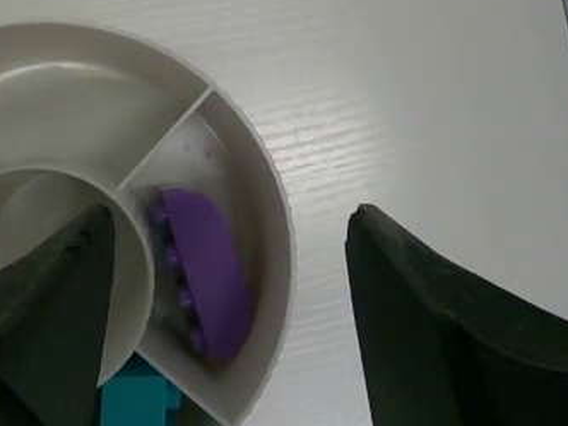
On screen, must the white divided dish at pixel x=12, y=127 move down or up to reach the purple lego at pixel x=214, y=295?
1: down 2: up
1
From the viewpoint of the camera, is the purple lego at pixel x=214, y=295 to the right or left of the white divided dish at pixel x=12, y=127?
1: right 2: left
1
